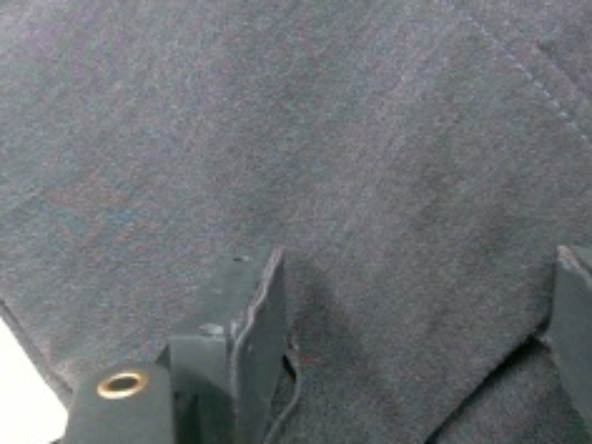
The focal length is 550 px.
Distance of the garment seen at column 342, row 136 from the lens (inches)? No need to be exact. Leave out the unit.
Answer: 6
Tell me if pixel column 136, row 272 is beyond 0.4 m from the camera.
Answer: no
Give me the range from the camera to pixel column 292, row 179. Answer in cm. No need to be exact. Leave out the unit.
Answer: 15
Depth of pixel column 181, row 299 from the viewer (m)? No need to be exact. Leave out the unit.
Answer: 0.15
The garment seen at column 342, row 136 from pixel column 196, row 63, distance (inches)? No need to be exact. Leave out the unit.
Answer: 2
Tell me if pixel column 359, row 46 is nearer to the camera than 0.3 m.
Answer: yes
